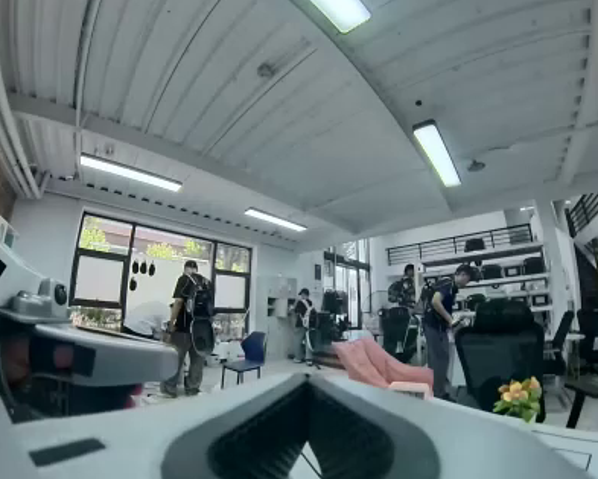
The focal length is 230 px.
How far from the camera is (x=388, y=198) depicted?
11.545 feet

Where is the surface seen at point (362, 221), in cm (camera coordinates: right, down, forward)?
(125.7, -37.6, 445.3)

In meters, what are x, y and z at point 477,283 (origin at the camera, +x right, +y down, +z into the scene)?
(2.595, 0.589, 2.772)

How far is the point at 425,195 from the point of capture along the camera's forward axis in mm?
3302

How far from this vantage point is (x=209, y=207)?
13.415ft

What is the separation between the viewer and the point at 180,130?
2276 millimetres

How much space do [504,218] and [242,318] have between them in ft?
18.814

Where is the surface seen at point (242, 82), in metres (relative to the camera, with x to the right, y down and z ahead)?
(-0.483, -1.339, 1.777)

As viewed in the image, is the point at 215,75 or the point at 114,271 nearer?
the point at 215,75

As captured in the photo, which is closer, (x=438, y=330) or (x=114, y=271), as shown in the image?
(x=438, y=330)

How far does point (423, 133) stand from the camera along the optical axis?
1754 millimetres

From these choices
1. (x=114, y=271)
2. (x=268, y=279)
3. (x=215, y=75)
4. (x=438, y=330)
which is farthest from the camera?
(x=268, y=279)

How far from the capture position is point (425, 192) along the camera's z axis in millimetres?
3233

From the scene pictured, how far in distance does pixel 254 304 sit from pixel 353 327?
2231 mm

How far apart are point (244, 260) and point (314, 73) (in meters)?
4.132

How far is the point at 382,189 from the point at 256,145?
6.201 ft

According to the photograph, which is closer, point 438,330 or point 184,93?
point 184,93

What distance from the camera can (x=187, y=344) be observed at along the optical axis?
2.390 meters

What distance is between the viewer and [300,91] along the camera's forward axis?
1.862 meters

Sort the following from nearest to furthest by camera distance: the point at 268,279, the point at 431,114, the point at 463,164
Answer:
the point at 431,114 → the point at 463,164 → the point at 268,279

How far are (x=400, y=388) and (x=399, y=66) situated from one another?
7.058 feet

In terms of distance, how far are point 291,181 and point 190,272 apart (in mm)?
1841

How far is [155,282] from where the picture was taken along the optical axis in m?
3.973
